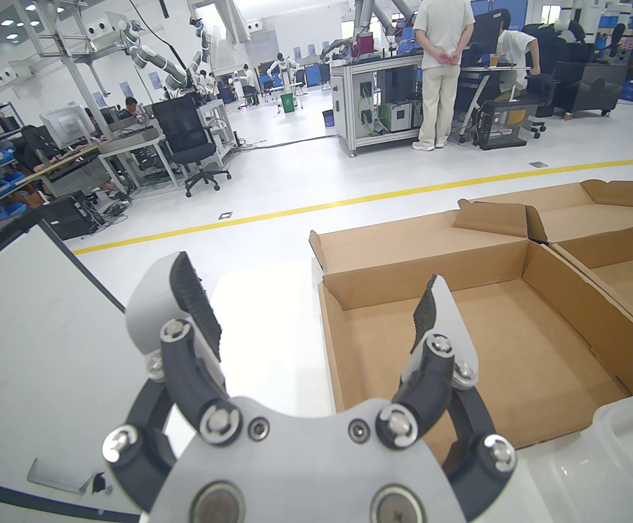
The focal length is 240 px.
Which has the larger depth value, the surface at 158,95 or the surface at 293,30? Reply in plain English.
The surface at 293,30 is further.
When you look at this picture and think about how far things are from the camera, which would you say is nearer, the surface at 523,270 or the surface at 474,153? Reply in plain English.
The surface at 523,270 sits closer.
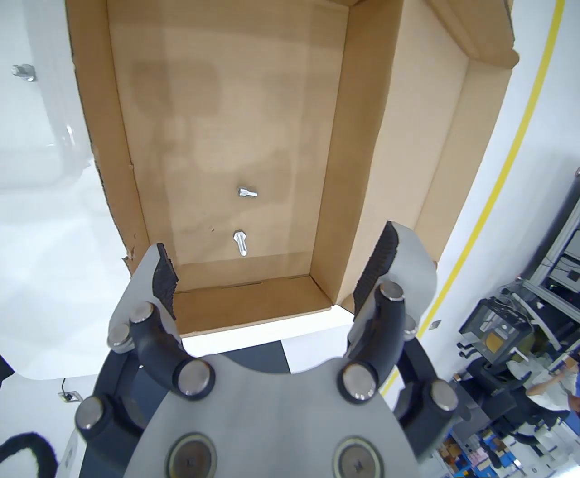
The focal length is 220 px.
Which has the larger depth value, the surface at 448,341 or the surface at 281,330? Reply in plain English.
The surface at 448,341 is further.
When you look at this picture and think about how far things are from the camera, which would you say is nearer, the surface at 466,73 or the surface at 490,196? Reply in plain English.
The surface at 466,73 sits closer.
